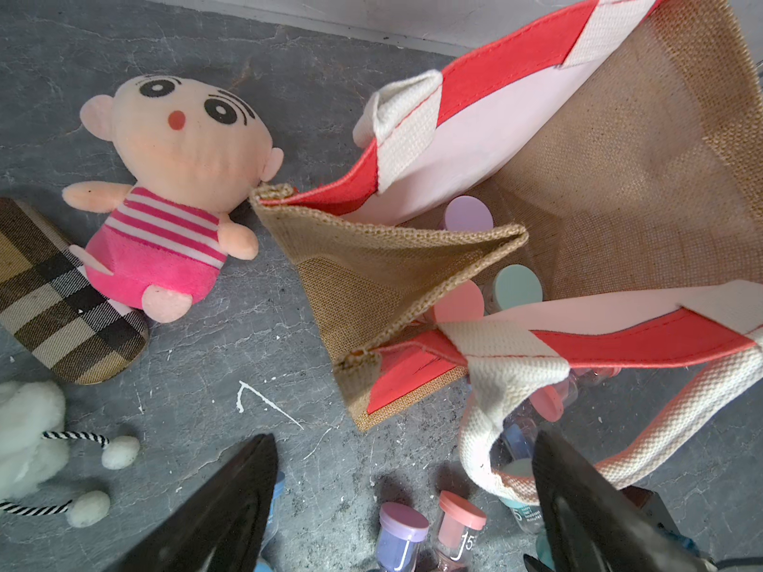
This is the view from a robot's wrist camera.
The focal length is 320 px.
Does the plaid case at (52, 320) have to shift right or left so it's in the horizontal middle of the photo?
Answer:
Right
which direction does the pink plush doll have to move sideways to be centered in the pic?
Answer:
Right
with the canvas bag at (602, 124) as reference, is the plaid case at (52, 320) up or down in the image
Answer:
Down
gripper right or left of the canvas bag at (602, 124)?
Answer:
Left
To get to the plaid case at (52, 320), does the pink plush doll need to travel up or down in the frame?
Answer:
Down
